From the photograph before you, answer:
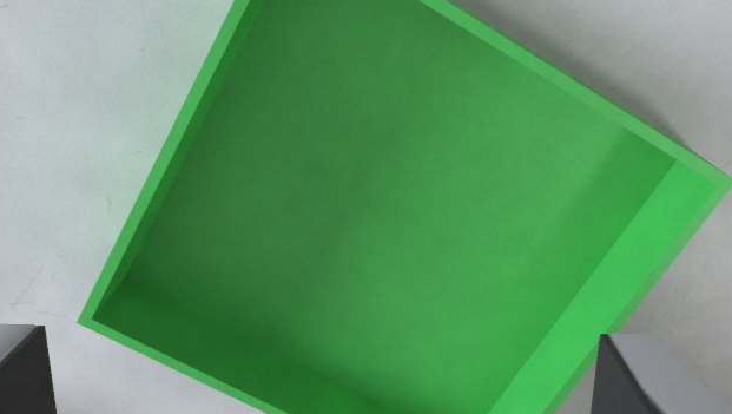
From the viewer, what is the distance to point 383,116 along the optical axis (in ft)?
0.819

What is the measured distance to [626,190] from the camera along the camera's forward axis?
25.5cm

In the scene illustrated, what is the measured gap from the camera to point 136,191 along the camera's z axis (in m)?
0.265

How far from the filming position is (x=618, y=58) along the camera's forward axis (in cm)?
24.4

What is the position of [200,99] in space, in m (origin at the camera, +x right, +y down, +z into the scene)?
(-0.047, -0.031, 0.218)

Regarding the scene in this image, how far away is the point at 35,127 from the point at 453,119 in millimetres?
141

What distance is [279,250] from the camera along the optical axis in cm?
26.7

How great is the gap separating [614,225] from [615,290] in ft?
0.087

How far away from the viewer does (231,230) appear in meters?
0.265

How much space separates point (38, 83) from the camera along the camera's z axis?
253mm

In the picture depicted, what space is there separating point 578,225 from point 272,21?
0.124 metres

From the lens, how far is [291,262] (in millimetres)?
269

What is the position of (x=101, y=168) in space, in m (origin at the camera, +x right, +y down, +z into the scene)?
(-0.091, -0.013, 0.262)

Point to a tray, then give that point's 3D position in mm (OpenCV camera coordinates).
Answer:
[394, 222], at (10, 5, 262)
